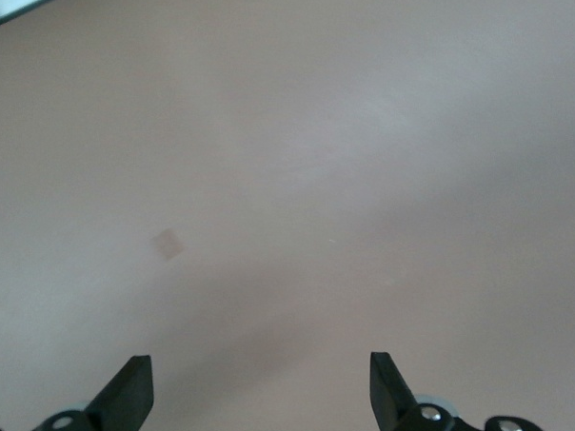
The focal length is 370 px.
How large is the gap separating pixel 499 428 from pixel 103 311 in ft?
1.297

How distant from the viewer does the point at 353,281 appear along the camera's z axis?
406 mm

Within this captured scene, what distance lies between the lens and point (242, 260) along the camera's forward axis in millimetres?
399

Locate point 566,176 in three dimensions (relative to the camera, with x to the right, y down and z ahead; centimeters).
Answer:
(31.6, -4.4, 41.5)

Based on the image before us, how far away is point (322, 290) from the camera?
1.328 feet

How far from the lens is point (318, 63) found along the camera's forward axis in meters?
0.398

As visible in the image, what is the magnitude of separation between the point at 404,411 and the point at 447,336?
0.345 metres

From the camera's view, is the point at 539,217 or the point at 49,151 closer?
the point at 49,151

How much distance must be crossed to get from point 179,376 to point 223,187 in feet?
0.695

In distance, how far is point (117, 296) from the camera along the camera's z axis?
394 millimetres

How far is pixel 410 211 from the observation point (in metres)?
0.407

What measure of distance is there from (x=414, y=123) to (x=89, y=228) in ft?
1.209

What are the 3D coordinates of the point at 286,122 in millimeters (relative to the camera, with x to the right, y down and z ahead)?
(-2, -100, 398)

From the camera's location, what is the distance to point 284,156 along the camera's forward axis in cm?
39.9

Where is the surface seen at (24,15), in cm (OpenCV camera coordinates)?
(-27.3, -20.7, 38.2)

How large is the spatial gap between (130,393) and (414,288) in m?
0.344

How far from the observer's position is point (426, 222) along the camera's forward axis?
408 mm

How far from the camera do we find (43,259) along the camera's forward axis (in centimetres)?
38.9

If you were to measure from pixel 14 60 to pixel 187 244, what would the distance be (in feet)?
0.856
